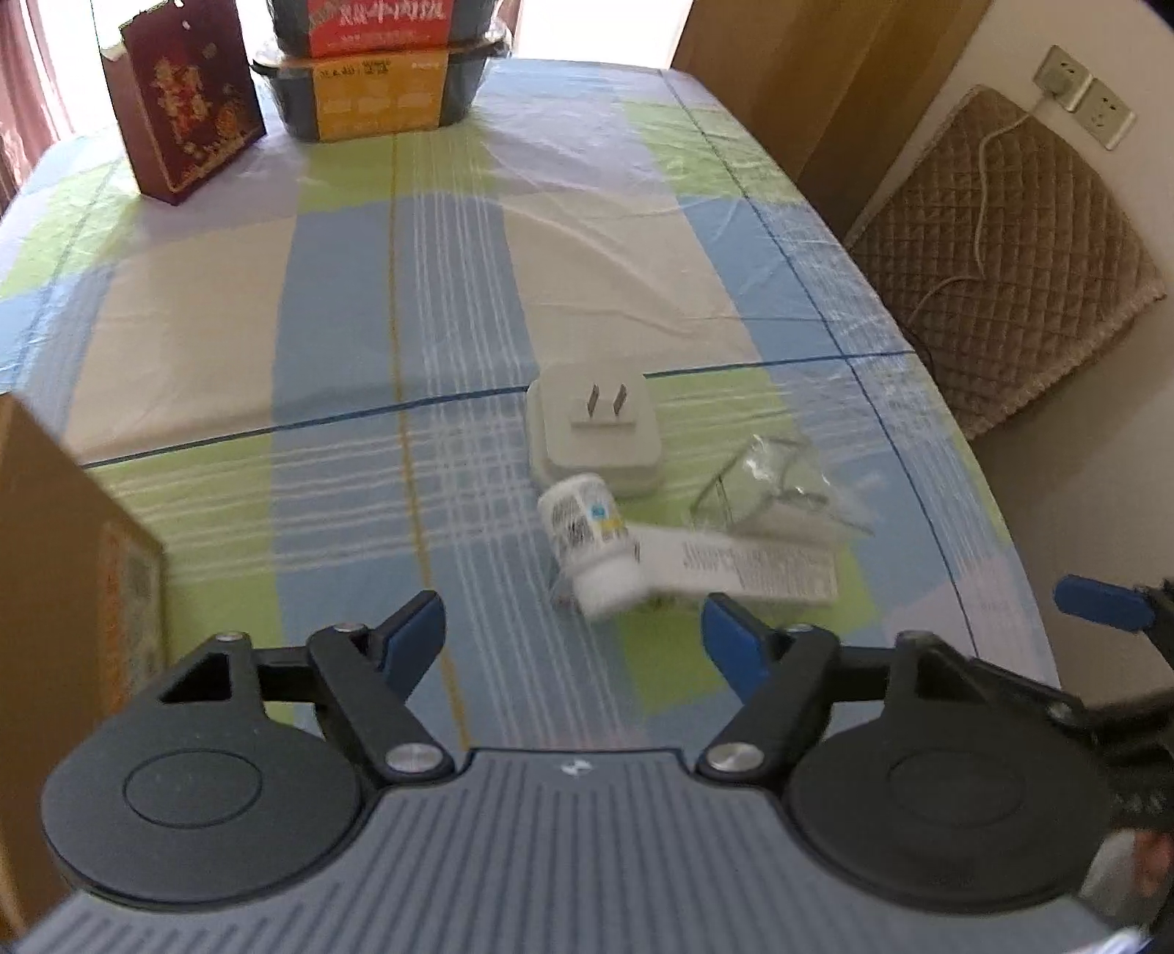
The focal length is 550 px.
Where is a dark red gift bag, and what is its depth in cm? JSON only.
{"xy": [183, 110], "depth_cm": 25.1}
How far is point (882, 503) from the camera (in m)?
0.300
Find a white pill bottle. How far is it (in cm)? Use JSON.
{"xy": [591, 547], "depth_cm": 18.4}
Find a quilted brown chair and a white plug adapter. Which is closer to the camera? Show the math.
Quilted brown chair: at (1006, 271), depth ≈ 56.0 cm
White plug adapter: at (596, 434), depth ≈ 25.0 cm
Compare the depths: 25.0 < 56.0
Closer to the camera: white plug adapter
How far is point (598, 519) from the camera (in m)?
0.188
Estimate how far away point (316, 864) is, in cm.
3.8
